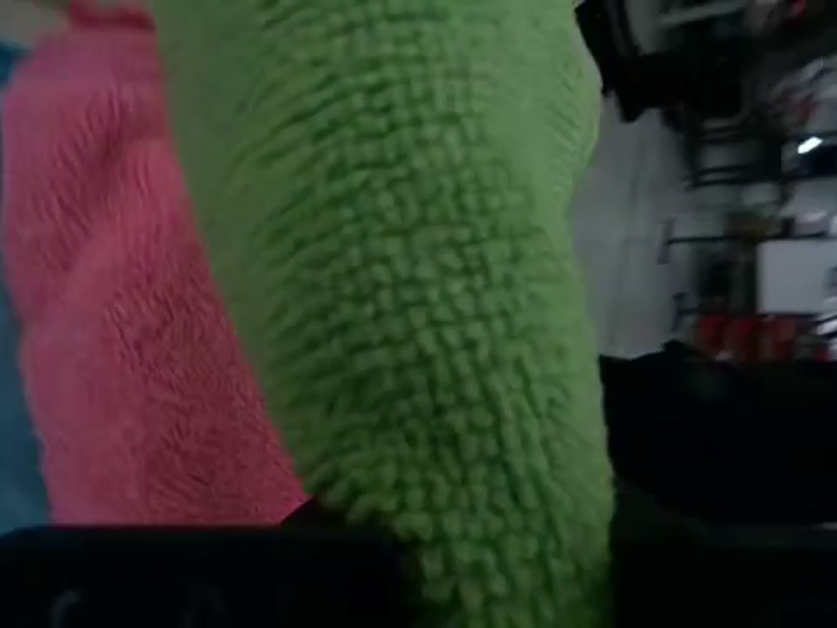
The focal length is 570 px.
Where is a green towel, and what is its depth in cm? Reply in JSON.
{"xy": [382, 119], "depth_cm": 6.3}
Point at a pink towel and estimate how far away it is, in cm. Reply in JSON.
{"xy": [166, 454], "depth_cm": 12.7}
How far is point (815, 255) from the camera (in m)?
4.803
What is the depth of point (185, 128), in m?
0.074
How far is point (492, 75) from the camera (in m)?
0.067
